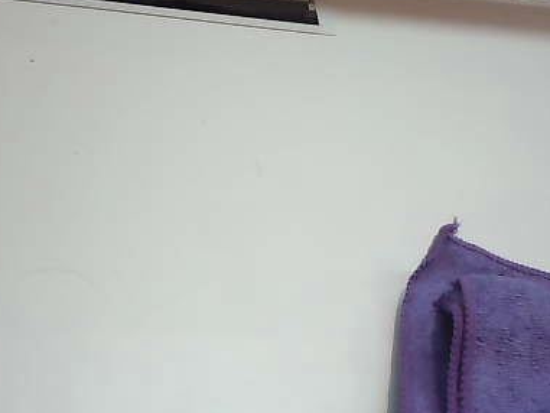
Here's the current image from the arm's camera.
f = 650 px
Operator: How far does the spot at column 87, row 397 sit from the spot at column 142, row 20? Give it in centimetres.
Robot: ~34 centimetres
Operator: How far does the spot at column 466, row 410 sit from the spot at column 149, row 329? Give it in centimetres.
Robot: ~12 centimetres
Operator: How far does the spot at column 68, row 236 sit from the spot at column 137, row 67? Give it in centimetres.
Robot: ~18 centimetres
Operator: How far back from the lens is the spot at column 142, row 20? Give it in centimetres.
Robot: ~50 centimetres
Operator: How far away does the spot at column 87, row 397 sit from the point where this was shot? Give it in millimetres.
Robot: ~233 millimetres
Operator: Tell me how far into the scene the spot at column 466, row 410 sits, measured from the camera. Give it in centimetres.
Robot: ~22 centimetres
